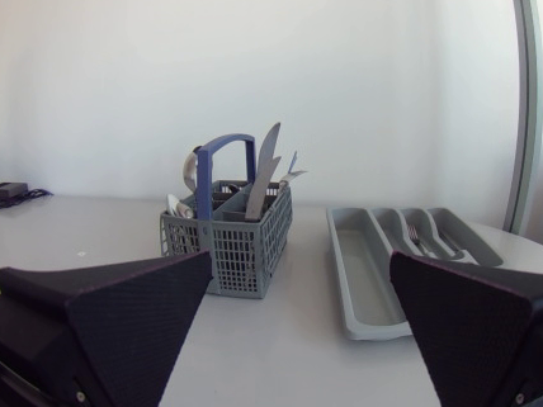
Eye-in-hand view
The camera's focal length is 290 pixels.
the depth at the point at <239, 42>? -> 0.704 m
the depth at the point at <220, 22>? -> 0.689 m
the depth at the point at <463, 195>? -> 0.760 m
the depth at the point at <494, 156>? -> 0.709 m
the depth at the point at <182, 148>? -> 0.809 m
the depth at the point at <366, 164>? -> 0.767 m
